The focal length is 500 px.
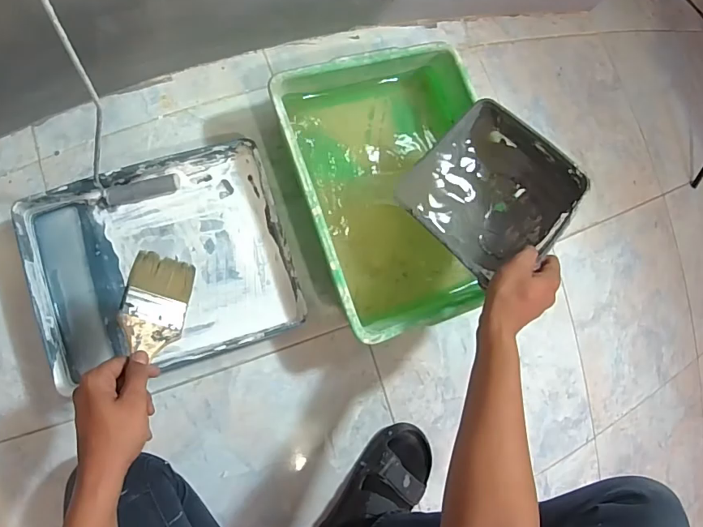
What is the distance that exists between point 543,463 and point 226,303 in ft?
2.090

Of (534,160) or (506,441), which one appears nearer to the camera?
(506,441)

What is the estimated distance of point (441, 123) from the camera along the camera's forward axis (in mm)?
775

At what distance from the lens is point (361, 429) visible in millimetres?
739

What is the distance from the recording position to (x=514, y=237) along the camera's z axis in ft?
2.121

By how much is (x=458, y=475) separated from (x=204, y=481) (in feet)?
1.353

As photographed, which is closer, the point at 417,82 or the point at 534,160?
the point at 534,160

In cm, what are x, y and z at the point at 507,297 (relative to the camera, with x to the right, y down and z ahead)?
(17.3, 3.6, 52.9)

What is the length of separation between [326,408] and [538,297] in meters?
0.358

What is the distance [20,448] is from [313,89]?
693 millimetres

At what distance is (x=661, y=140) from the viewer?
991mm

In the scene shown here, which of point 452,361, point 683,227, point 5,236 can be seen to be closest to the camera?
point 5,236

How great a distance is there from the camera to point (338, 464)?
0.720 m

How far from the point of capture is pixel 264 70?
74.4 cm

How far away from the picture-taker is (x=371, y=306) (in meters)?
0.740

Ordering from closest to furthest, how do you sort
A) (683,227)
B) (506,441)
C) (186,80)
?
(506,441), (186,80), (683,227)

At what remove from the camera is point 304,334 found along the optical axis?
28.22 inches

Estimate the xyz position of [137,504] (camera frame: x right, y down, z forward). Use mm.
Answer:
(-244, 286, 496)

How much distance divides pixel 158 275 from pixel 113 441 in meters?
0.199

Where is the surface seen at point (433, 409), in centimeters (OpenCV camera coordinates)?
(13.6, 23.1, 76.9)

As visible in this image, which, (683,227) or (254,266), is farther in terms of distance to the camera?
(683,227)

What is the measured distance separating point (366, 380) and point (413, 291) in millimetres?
152

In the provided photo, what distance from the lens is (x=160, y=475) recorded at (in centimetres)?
54.4
